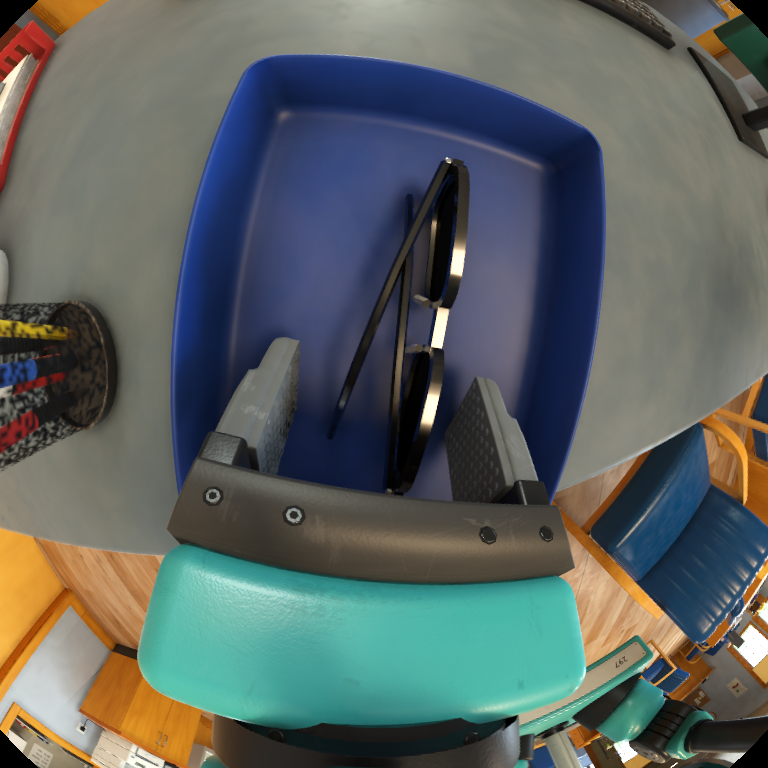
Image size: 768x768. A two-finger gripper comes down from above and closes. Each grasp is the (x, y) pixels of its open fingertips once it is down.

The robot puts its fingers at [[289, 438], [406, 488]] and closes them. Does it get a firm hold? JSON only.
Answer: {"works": false, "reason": "off_balance"}

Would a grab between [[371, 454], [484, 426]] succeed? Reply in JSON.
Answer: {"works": false, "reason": "off_balance"}

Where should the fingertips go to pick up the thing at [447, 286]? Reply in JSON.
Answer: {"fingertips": [[341, 304], [458, 336]]}

